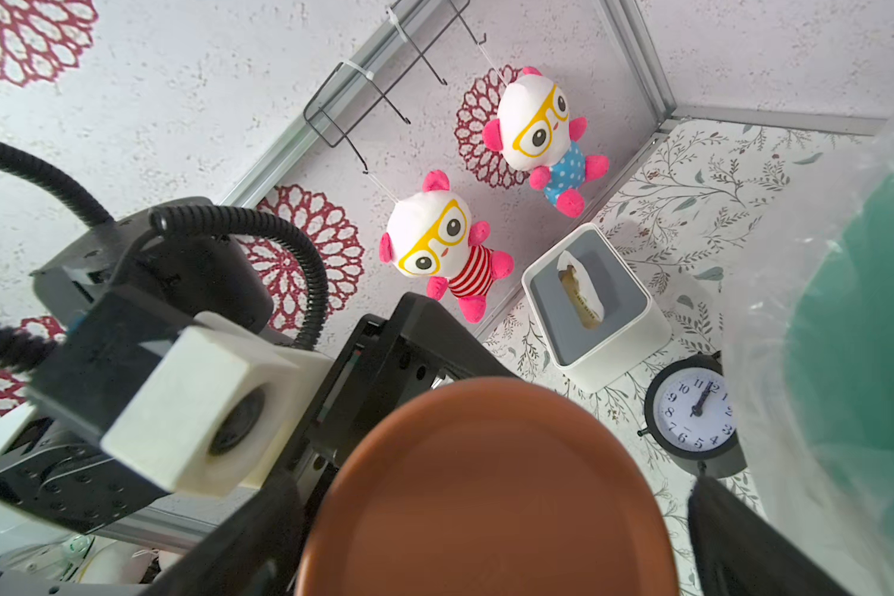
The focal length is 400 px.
Q1. Is the x-value of the brown-orange-lidded jar larger than that of the clock in the image?
A1. No.

Q2. Hit the tissue box @ (597, 354) sideways toward the farthest side edge of the frame. Which way is that, right or left?
A2. Left.

Q3. Measuring the gap starting at the clock and ending at the gripper, which direction would the ruler point, from the camera's view, left or right?
A3. Left.

Q4. Dragging both straight at the camera, does the brown-orange-lidded jar reach it before the clock?
A4. Yes.

